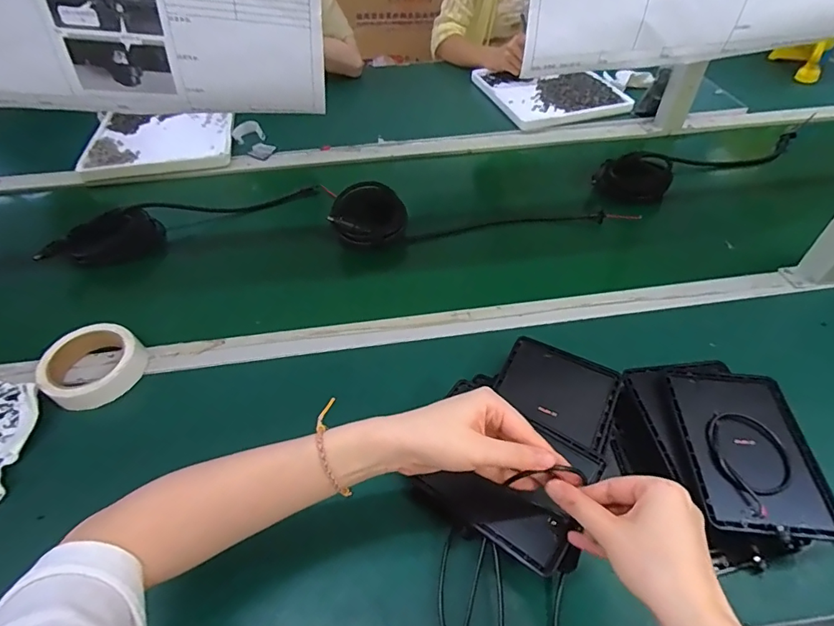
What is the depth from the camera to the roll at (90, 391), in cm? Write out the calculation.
Edge pixels: (35, 368), (146, 368)
Real span parallel to the image plane ≈ 12.7 cm
Apparent span = 146 - 35 = 111 px
Focal length ≈ 480 px
Depth = focal length * real span / apparent span = 480 * 12.7 / 111 = 54.9 cm
